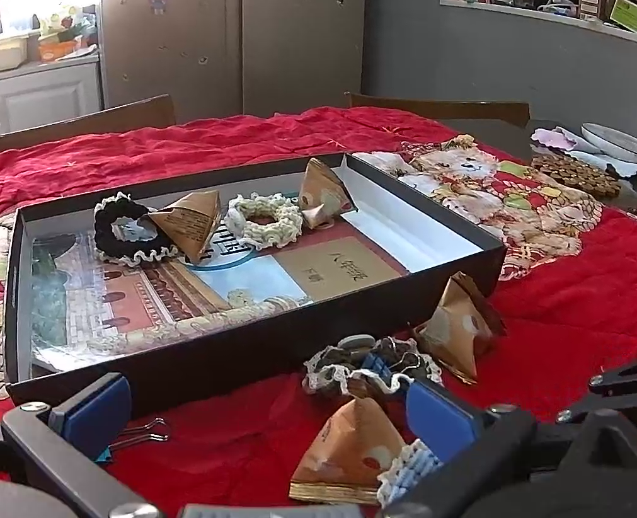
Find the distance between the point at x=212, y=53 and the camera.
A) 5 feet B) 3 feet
A
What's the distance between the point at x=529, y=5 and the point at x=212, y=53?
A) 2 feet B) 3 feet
B
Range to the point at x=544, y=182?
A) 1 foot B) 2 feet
B
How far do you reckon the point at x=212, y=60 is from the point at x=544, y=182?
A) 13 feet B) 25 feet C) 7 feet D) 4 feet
D
